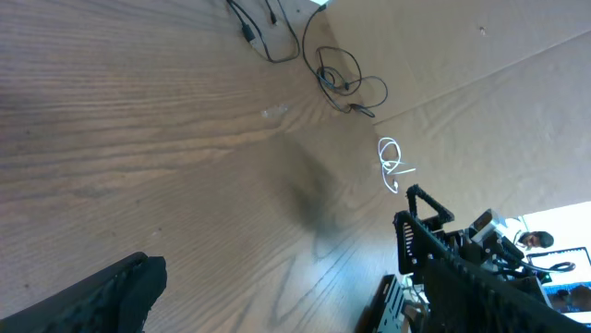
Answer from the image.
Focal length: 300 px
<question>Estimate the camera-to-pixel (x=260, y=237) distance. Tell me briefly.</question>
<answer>Pixel (x=260, y=237) sits 41.7 centimetres from the camera.</answer>
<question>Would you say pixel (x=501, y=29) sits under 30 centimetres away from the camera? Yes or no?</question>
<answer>No</answer>
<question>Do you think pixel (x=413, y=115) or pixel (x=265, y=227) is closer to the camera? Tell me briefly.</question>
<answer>Measured from the camera, the closer of pixel (x=413, y=115) and pixel (x=265, y=227) is pixel (x=265, y=227).</answer>
